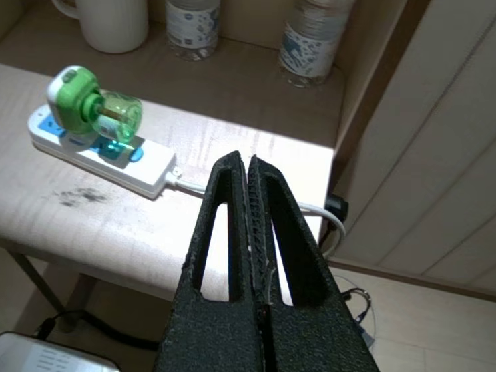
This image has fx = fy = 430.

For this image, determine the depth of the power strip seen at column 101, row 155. The depth is 17.2 inches.
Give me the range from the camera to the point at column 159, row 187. 17.7 inches from the camera.
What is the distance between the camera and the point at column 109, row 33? Estimated at 21.1 inches.
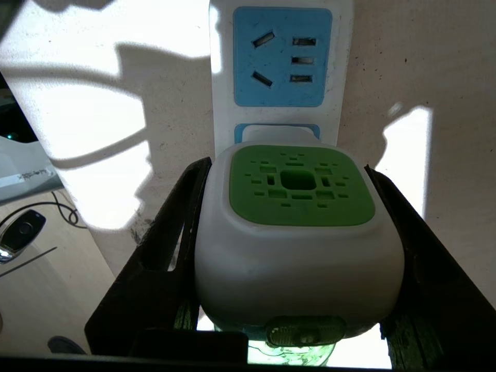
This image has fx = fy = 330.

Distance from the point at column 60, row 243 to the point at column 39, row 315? I'd say 17.8 inches.
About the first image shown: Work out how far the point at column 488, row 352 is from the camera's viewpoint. About 46.4 inches from the camera.
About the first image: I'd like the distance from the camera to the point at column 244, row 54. Looks like 23.3 inches.
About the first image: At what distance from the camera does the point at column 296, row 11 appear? 19.2 inches, roughly.
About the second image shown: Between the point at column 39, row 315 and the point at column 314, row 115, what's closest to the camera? I'd say the point at column 314, row 115.
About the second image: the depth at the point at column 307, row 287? Estimated at 2.8 inches.
